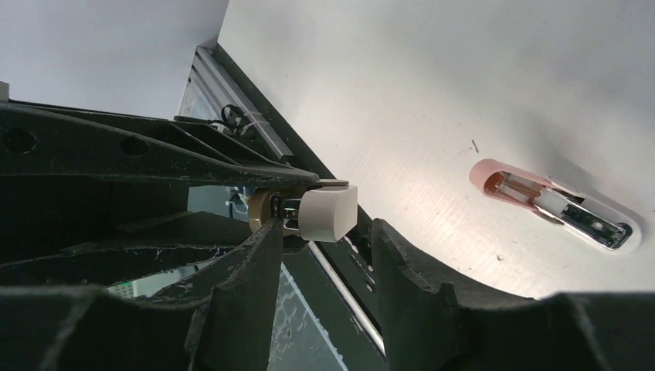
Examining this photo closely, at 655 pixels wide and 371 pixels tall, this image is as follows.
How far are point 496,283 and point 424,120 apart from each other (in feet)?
0.52

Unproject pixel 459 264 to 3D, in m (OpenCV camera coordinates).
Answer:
(0.115, 0.070, 0.295)

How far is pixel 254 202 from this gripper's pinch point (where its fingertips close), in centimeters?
3.4

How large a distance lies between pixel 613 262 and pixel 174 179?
10.67 inches

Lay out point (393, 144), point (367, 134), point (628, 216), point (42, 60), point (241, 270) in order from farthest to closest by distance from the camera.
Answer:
point (42, 60), point (367, 134), point (393, 144), point (628, 216), point (241, 270)

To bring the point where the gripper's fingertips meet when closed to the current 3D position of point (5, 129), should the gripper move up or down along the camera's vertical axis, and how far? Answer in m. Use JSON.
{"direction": "up", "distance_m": 0.034}

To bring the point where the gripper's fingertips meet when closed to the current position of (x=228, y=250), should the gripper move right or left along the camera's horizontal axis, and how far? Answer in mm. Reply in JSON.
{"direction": "left", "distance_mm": 44}

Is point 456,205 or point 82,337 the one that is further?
point 456,205

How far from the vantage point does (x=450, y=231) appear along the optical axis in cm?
30.0

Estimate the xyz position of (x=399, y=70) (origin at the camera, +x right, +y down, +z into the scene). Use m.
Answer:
(0.070, -0.116, 0.333)

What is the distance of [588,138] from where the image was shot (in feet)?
0.74

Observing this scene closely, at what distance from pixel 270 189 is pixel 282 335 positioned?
39.8 centimetres

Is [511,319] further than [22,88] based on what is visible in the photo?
No

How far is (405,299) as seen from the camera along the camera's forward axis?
0.08 metres

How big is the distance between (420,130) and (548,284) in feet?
0.54

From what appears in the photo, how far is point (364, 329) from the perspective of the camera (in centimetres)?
37.3

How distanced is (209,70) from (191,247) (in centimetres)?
57.6

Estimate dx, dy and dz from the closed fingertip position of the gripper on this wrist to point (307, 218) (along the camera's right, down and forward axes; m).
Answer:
(-0.008, -0.003, -0.009)

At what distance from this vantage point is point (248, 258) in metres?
0.10

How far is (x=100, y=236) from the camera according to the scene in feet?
0.46

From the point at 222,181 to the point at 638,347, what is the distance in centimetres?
13.6

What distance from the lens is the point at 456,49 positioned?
11.45 inches

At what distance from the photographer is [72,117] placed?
0.11m

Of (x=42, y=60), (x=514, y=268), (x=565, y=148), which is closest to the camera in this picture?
(x=565, y=148)

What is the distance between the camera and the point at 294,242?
0.16m

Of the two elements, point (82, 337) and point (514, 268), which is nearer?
point (82, 337)

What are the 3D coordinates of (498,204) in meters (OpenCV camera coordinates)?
(0.138, 0.015, 0.270)
